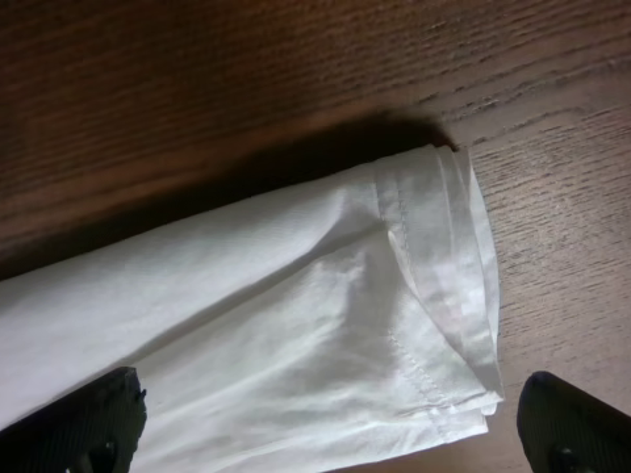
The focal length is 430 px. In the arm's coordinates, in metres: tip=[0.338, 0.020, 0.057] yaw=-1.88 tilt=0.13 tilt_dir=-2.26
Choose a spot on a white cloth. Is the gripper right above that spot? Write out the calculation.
White cloth: at (296, 309)
Going straight down, the gripper lands at: (313, 278)
Gap right in the image ~ -0.006 m
Gap up in the image ~ -0.011 m
Image right, in the arm's axes = (cos(yaw), sin(yaw)) = (cos(-1.88), sin(-1.88)) = (-0.304, -0.953)
Image up, in the arm's axes = (-sin(yaw), cos(yaw)) = (0.953, -0.304)
Move = gap right * image right + gap up * image up = -0.006 * (-0.304, -0.953) + (-0.011) * (0.953, -0.304) = (-0.009, 0.009) m
New position = tip + move = (0.338, 0.020) + (-0.009, 0.009) = (0.329, 0.029) m
Length of the move = sqrt((-0.009)**2 + 0.009**2) = 0.013 m
Lined up (within 0.02 m)? 0.013 < 0.02, so yes
